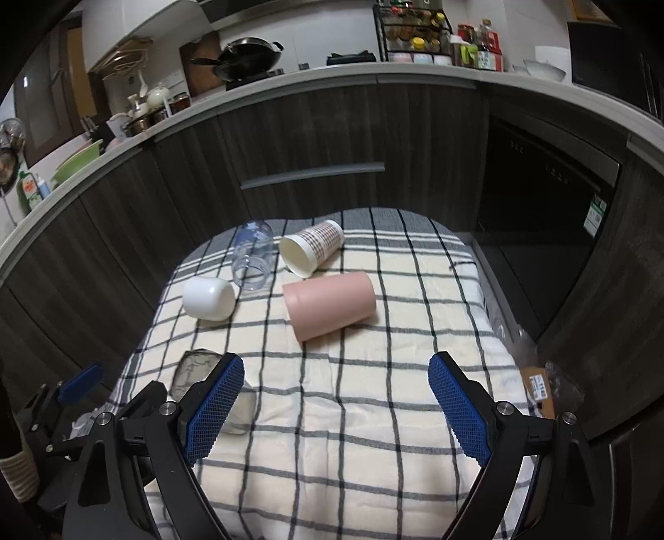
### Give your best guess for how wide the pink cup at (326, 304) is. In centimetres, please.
6.5

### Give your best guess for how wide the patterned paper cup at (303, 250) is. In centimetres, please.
5.9

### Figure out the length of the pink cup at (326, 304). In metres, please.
0.103

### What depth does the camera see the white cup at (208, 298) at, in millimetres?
329

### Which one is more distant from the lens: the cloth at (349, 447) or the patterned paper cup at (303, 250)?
patterned paper cup

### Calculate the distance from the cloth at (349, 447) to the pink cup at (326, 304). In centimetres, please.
16.1

